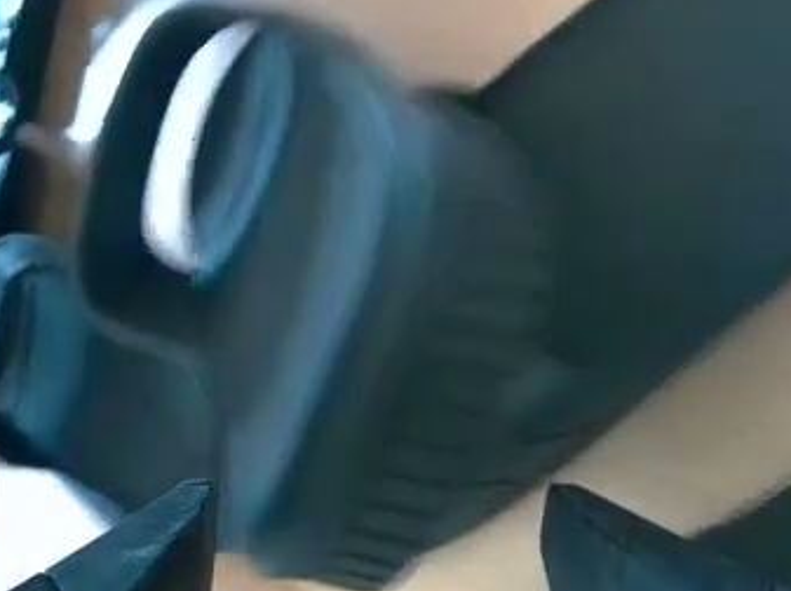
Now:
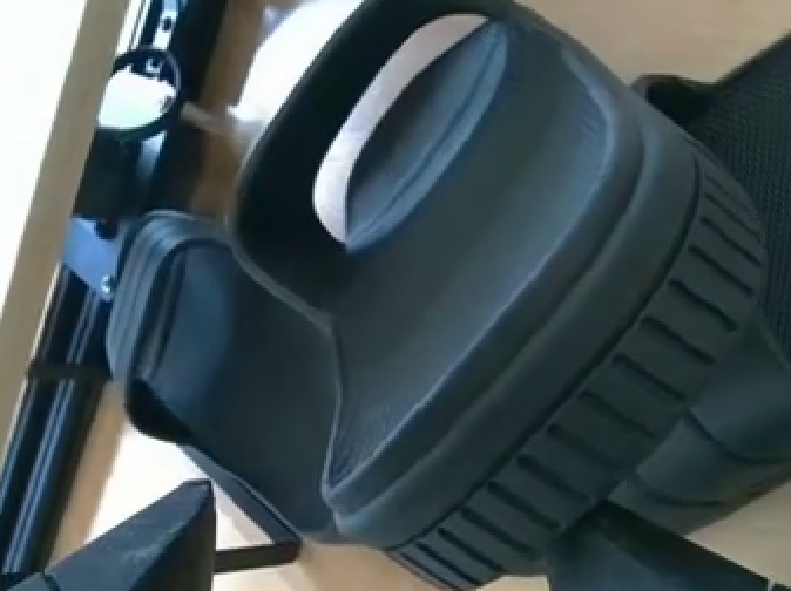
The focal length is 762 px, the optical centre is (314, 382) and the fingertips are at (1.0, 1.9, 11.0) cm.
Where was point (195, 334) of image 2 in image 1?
[52, 361]
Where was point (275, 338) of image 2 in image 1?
[128, 362]
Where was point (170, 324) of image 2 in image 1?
[27, 353]
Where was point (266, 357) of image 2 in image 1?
[119, 380]
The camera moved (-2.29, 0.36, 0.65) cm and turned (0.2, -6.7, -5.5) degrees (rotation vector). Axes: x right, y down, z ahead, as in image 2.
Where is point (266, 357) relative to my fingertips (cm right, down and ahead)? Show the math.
Match in image 1: (119, 380)
Lens distortion: small
Without the rotation = (119, 380) rotated by (-0.2, 6.7, 5.5) degrees = (212, 369)
Parallax in x = 212 - 266 = -54 px
Pixels from centre = 212 - 314 = -102 px
Depth = (focal length * move right - pixels from centre * move ahead) / parallax = (762 * (-2.29) - (-102) * 0.65) / (-54) = (-1744.98 - (-66.3)) / (-54) = -1678.68 / (-54) = 31.1 cm
Right of the camera = (x - centre x) * depth / focal length = (266 - 314) * 31.1 / 762 = -2.0 cm
Down from the camera = (y - centre y) * depth / focal length = (357 - 382) * 31.1 / 762 = -1.0 cm
From the fingertips = (right, down, depth) - fingertips = (-2.0, -1.0, 31.1) - (1.0, 1.9, 11.0) = (-3.0, -2.9, 20.1) cm
Would closing now pinch that exact spot? no
